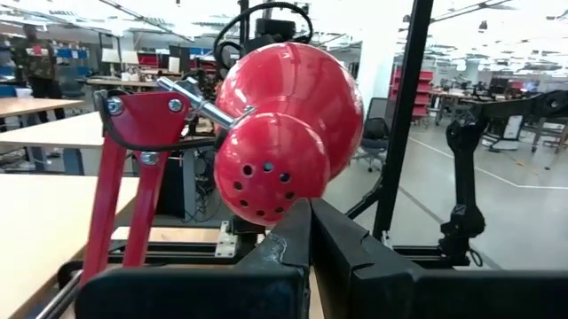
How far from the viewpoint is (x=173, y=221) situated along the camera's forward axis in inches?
97.75

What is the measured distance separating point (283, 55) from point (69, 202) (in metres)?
1.17

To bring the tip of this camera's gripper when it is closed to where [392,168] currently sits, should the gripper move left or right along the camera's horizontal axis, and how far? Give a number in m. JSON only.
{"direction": "right", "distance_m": 0.263}

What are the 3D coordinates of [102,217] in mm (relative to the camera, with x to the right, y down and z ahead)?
(-93, 28, 145)

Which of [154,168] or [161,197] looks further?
[161,197]

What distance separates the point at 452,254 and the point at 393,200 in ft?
0.91

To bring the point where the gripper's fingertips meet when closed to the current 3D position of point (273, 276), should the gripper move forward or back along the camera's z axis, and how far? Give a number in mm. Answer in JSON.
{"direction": "back", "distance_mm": 75}

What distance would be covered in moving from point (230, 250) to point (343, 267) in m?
0.77

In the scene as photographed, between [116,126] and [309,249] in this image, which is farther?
[116,126]

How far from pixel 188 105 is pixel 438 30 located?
593.9 centimetres

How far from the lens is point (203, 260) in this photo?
0.76m

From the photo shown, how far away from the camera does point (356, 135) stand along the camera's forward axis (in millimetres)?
196

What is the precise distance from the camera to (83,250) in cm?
78.8

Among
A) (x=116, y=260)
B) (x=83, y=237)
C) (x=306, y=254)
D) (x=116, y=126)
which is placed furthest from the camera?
(x=83, y=237)

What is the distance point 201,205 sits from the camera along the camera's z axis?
265.4cm

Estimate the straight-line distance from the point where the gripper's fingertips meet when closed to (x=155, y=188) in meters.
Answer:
0.09

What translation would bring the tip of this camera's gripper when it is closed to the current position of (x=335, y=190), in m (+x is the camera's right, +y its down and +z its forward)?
(0.598, 0.323, 3.377)

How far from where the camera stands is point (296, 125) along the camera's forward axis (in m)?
0.13

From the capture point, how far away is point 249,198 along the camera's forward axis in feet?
0.42

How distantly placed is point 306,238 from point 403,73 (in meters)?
0.68

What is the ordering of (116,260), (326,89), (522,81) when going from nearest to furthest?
(326,89) < (116,260) < (522,81)

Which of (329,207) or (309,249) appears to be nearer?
(309,249)

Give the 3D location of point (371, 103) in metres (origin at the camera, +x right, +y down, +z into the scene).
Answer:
(1.308, -0.897, 4.379)

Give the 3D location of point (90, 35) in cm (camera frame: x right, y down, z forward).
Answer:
(-332.5, -216.0, 482.6)

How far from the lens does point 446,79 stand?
5.26m

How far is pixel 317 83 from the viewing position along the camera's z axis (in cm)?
18.8

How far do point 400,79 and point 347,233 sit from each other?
26.73 inches
